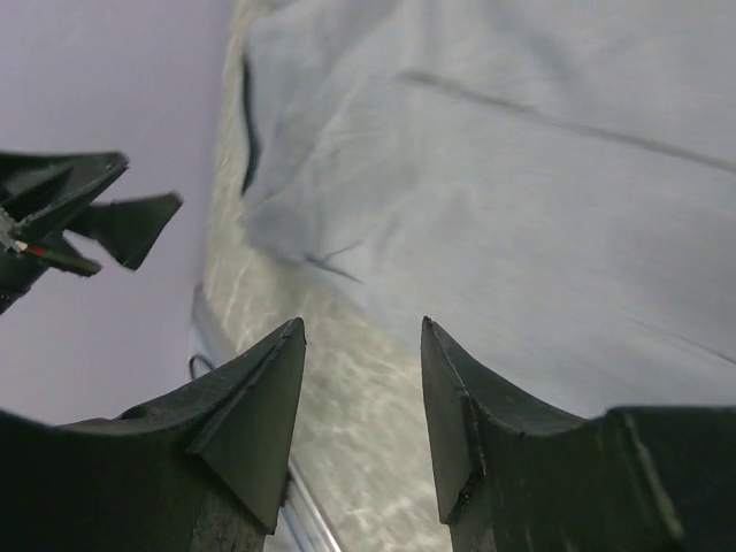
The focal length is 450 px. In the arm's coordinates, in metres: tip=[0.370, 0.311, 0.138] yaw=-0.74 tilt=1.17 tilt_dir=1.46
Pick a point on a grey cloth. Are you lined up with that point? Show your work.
Grey cloth: at (512, 169)
Where the gripper would land if lowered vertically: (567, 306)
Gap right in the image ≈ -0.034 m
Gap up in the image ≈ 0.071 m
Image right, in the arm's axes = (cos(yaw), sin(yaw)) = (cos(-0.74), sin(-0.74)) = (0.738, -0.674)
Image up, in the arm's axes = (-sin(yaw), cos(yaw)) = (0.674, 0.738)
Move = gap right * image right + gap up * image up = -0.034 * (0.738, -0.674) + 0.071 * (0.674, 0.738) = (0.023, 0.075) m
Target = tip + move = (0.370, 0.311) + (0.023, 0.075) = (0.393, 0.386) m
Length of the move = sqrt(0.023^2 + 0.075^2) = 0.078 m
Lined up (within 0.02 m)? 0.078 >= 0.02, so no
